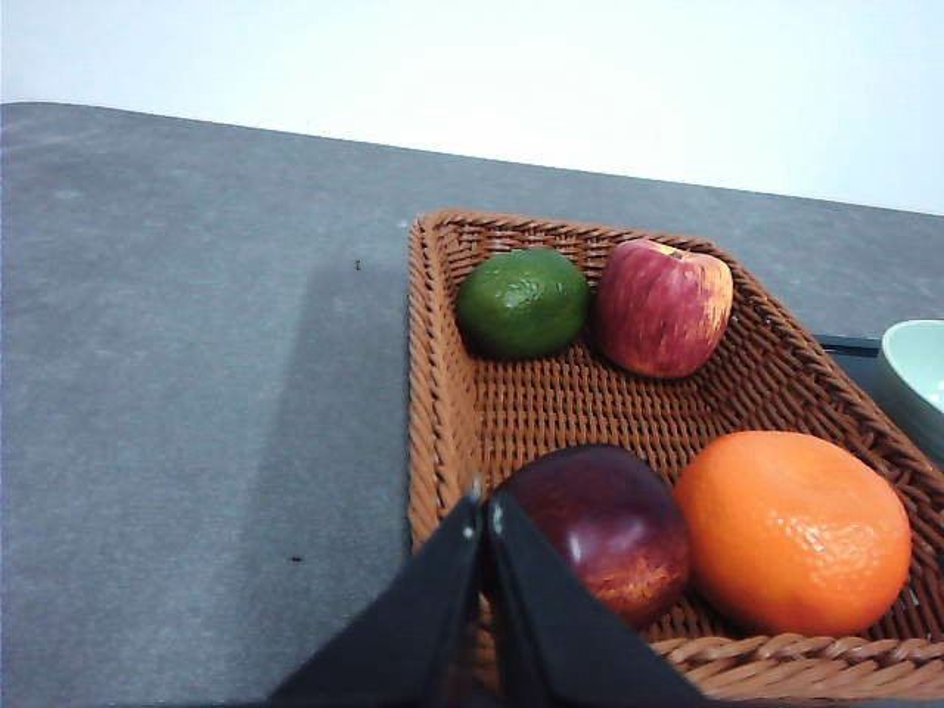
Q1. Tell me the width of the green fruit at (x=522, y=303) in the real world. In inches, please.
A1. Around 2.8 inches

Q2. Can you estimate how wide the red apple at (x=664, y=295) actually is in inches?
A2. Around 2.7 inches

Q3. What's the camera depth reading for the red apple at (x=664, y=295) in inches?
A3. Around 13.2 inches

